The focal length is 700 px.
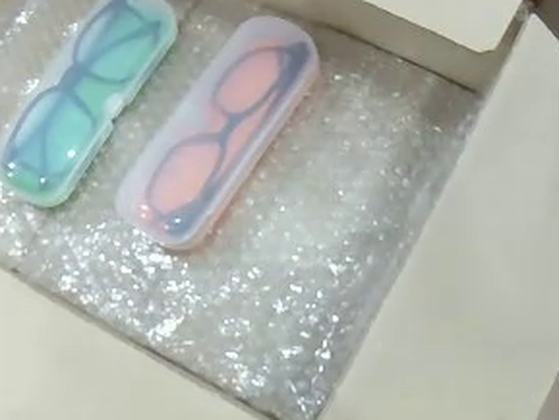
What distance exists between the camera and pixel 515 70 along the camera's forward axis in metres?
0.337

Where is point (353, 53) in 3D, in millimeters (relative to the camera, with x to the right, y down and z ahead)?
(48, -107, 464)

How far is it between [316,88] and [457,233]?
0.188 m

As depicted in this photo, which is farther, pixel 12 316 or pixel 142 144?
pixel 142 144

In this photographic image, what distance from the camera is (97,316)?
428mm

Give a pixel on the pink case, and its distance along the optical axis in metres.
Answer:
(225, 130), 0.437 metres

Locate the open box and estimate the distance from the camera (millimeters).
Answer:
(24,384), 334 millimeters

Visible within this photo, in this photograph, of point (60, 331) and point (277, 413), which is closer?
point (60, 331)

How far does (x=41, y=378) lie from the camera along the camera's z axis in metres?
0.329

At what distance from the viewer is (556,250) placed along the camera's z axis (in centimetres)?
31.9

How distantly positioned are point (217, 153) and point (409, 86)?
133 millimetres

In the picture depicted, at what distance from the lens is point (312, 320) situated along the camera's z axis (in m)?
0.415

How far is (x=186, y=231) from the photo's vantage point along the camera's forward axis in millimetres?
429

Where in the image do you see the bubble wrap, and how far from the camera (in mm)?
(294,277), 425 mm

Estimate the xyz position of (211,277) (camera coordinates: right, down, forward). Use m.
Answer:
(-0.042, 0.041, 0.431)

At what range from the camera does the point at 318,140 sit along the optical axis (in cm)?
45.4

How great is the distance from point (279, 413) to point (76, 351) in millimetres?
136

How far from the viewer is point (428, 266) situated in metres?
0.298

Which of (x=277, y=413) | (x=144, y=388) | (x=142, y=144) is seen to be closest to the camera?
(x=144, y=388)

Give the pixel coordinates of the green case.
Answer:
(89, 99)
